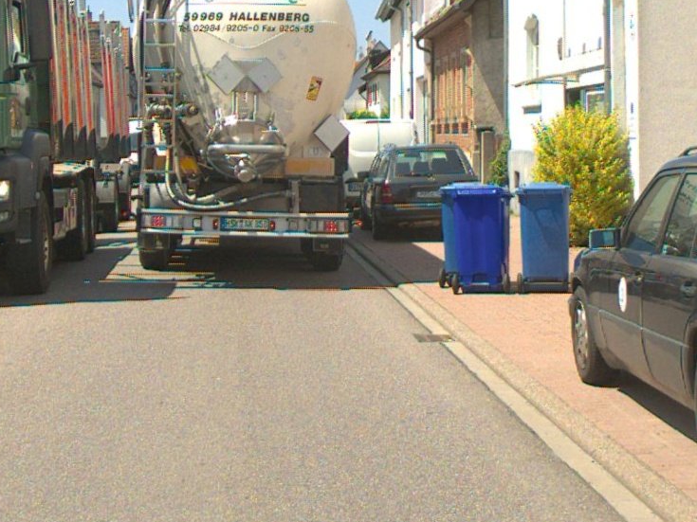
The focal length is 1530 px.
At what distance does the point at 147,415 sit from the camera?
8725mm

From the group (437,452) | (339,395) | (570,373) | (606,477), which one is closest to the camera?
(606,477)

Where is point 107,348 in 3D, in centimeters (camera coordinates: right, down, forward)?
(-179, 62, 1136)

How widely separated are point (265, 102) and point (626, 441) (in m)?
8.90

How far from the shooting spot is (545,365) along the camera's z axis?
413 inches

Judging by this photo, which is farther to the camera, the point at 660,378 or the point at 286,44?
the point at 286,44

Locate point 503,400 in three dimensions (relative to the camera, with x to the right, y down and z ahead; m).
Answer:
(0.92, 0.79, 9.22)

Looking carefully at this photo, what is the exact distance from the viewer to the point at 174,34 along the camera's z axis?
636 inches

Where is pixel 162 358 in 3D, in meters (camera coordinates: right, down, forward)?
(-1.32, 0.66, 10.94)

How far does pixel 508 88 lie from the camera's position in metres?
31.2

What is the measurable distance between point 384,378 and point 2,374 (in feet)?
8.23

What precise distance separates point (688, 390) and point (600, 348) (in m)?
2.09

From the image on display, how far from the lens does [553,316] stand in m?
13.3

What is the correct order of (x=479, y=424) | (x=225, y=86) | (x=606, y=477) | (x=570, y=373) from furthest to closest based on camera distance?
(x=225, y=86) → (x=570, y=373) → (x=479, y=424) → (x=606, y=477)

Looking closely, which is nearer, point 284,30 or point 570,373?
point 570,373

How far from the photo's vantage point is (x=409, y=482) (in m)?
6.99

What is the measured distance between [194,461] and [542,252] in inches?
338

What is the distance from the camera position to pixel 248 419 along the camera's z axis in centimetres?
855

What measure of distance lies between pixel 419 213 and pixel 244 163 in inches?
326

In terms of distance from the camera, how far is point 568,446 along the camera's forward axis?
311 inches

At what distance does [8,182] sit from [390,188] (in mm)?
9724

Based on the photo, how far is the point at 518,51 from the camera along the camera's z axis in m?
30.2
